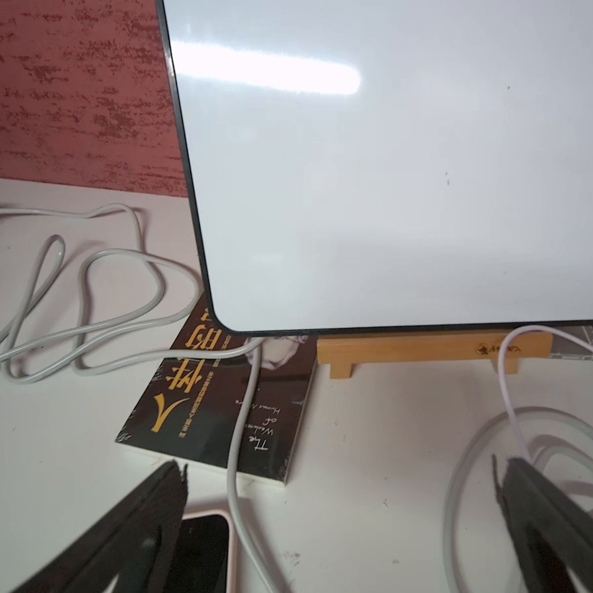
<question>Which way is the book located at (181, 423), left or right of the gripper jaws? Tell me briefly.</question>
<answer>Should be left.</answer>
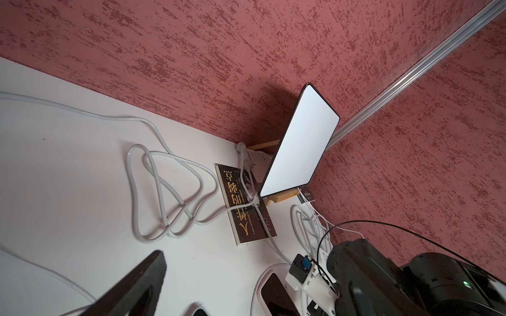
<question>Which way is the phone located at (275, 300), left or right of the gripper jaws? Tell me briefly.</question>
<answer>Should be right.</answer>
